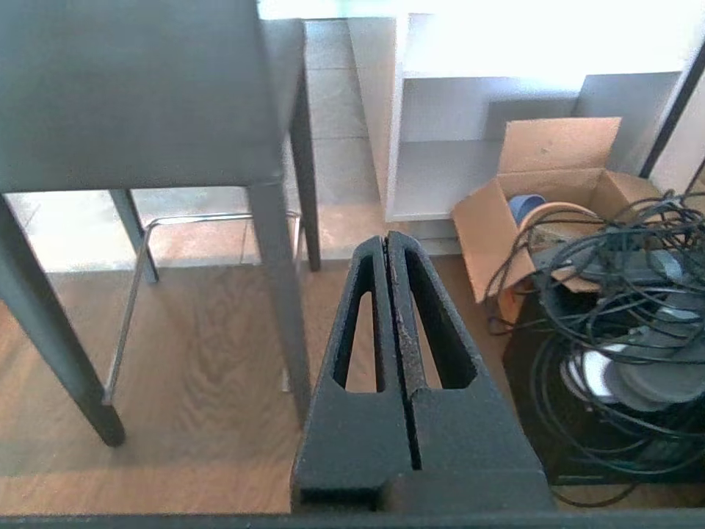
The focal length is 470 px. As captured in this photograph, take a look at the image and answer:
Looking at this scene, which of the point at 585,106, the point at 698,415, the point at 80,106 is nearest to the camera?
the point at 80,106

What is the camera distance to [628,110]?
104.1cm

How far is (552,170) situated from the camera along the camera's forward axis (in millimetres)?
1018

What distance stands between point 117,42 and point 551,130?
32.76 inches

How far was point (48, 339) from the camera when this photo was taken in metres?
0.622

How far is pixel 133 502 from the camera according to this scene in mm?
754

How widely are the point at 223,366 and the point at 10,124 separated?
61.1 centimetres

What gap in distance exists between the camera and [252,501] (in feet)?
2.473

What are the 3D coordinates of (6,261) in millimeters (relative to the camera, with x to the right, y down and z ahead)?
(-399, -4, 539)

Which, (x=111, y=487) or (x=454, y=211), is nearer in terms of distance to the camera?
(x=111, y=487)

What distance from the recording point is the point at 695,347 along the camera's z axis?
0.574 m

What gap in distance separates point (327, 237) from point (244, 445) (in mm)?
557

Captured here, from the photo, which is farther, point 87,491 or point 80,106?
point 87,491

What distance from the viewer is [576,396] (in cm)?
60.3

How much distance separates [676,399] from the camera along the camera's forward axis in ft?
1.766

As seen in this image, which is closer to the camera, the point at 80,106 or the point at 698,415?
the point at 80,106

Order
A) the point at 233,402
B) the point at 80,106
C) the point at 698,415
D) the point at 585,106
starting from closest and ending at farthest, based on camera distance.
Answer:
the point at 80,106, the point at 698,415, the point at 233,402, the point at 585,106

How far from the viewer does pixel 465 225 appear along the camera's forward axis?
0.994m

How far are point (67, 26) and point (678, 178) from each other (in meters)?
1.039

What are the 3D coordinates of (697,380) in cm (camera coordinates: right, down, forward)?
(40.7, 13.7, 55.0)

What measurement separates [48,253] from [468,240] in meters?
1.019

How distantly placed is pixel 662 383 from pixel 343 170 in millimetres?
1035

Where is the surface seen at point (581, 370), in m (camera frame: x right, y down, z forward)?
(0.296, 0.137, 0.605)
